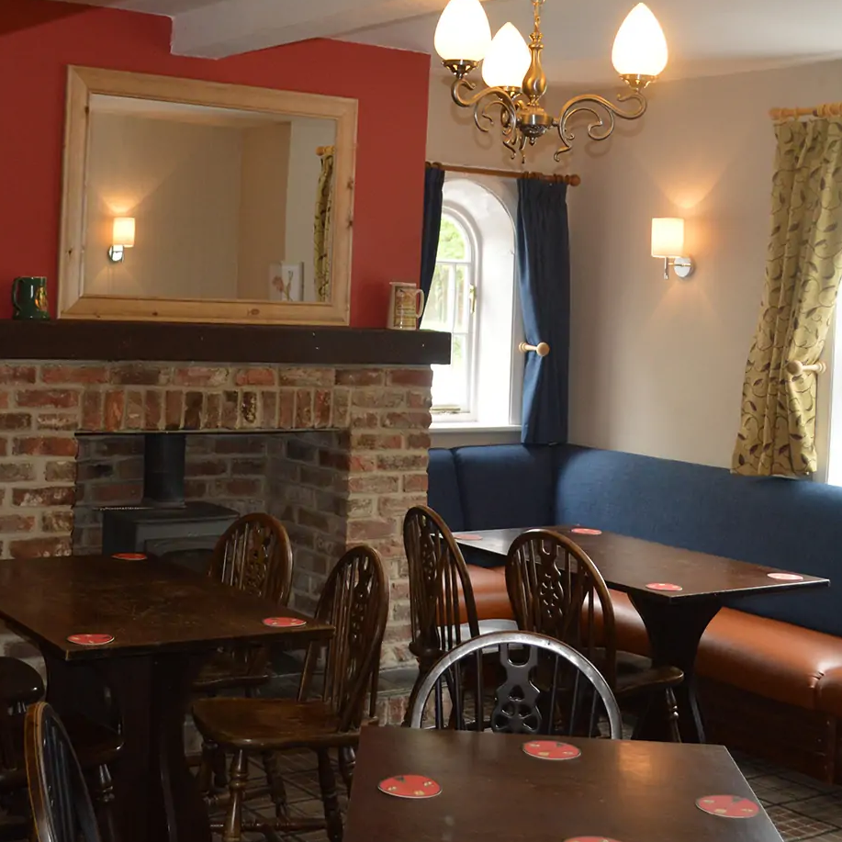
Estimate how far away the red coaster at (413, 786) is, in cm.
253.5
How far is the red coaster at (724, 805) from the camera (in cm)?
251.2
